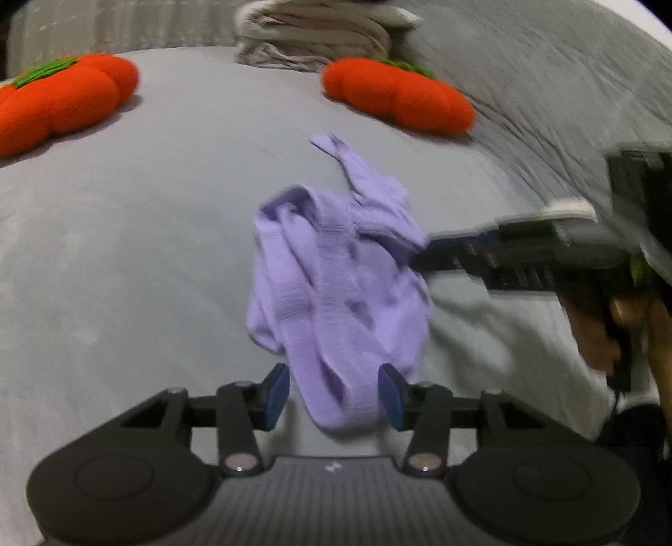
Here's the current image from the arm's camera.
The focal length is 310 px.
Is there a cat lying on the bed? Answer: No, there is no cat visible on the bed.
Is it pixel (137, 326) or pixel (488, 165) that's closer to the camera? Answer: pixel (137, 326)
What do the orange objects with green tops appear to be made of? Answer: They appear to be made of a soft, fuzzy fabric.
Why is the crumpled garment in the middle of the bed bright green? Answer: The crumpled garment is not bright green; it is light purple.
Say how much deeper the grey bed sheet at pixel (147, 235) sits than the lilac garment at pixel (332, 285). Answer in cm. Number only. Answer: 3.6
How far from the grey bed sheet at pixel (147, 235) is the lilac garment at pixel (332, 285) in cm? Number only. Answer: 17.0
